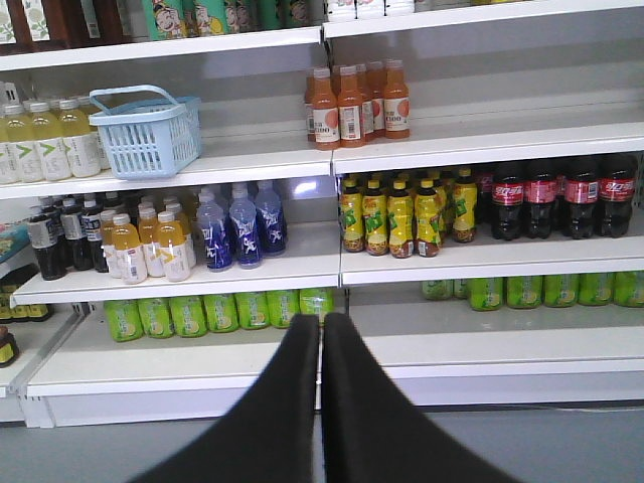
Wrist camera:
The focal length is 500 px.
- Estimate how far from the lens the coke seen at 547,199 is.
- Depth: 131.0cm.
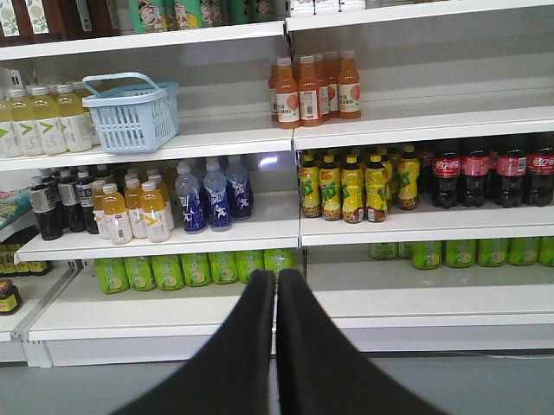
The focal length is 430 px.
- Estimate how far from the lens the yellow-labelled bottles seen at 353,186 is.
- Depth: 126.2cm.
